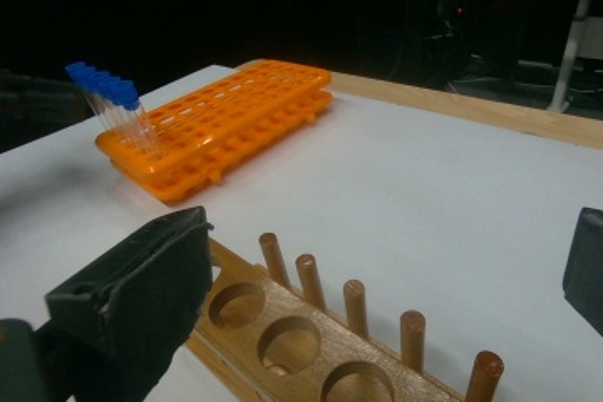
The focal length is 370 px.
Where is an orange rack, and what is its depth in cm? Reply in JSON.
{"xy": [223, 123], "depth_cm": 36.6}
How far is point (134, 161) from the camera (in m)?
0.32
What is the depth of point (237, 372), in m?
0.13
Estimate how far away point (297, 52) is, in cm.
167.6
